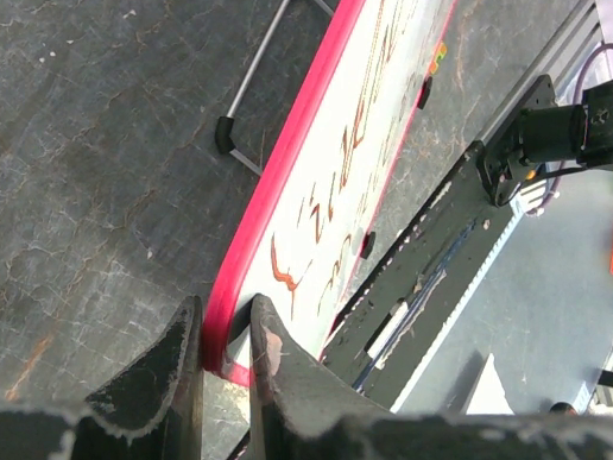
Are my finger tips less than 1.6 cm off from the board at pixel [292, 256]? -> no
